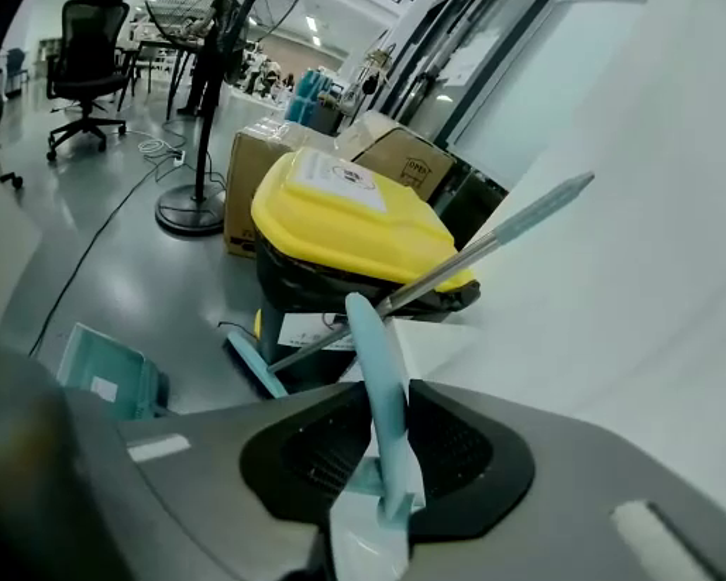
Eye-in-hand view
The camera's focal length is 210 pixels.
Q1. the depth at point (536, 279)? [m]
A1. 0.262 m

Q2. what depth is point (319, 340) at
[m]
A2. 0.363 m

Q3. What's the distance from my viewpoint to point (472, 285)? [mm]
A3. 327 mm

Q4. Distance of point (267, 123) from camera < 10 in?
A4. no

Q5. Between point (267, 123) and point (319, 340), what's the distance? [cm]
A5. 88.2 cm

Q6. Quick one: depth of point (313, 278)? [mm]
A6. 258 mm

